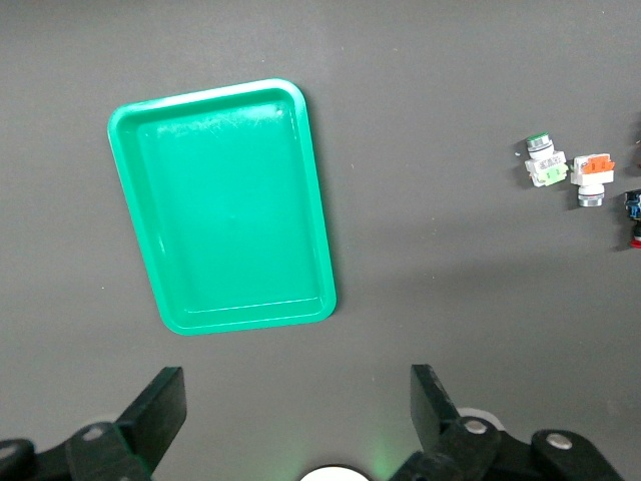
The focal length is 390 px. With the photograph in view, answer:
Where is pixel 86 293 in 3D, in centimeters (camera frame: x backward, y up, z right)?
(-60.8, -7.6, -37.4)

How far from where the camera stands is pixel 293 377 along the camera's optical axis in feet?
2.048

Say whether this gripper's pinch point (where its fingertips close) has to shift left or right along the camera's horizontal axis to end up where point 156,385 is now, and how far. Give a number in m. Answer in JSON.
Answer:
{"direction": "left", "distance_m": 0.047}

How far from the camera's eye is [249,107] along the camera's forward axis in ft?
1.679

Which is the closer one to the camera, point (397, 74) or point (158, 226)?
point (397, 74)

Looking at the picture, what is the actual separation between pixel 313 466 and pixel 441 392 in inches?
25.45

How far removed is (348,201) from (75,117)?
395 millimetres

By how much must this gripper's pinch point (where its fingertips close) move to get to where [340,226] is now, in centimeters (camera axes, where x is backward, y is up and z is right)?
(-38.4, 8.7, 3.4)

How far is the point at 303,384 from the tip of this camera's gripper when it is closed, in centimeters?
49.1

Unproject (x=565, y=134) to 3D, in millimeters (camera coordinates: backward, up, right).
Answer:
(-494, 141, 310)

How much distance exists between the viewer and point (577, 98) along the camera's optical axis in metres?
0.481

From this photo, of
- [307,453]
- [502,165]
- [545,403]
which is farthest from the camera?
[307,453]

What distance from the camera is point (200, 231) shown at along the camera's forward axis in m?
0.565

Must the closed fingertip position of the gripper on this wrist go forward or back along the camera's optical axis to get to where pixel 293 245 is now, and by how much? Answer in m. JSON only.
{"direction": "forward", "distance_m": 0.396}

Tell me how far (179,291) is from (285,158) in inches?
10.19

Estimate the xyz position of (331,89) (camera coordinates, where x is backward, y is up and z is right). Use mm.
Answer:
(-499, 200, 10)

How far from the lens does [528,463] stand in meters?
0.097

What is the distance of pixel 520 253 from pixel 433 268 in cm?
12.2

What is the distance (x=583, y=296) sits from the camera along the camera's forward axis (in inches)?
21.73

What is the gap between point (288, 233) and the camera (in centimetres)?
55.6

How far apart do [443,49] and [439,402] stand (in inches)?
18.64

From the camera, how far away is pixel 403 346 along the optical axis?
0.595 metres

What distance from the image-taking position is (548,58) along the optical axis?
471 mm

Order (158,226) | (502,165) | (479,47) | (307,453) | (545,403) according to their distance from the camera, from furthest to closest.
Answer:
1. (307,453)
2. (545,403)
3. (158,226)
4. (502,165)
5. (479,47)

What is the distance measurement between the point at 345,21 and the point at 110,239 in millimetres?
450

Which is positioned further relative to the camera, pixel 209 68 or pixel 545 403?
pixel 545 403
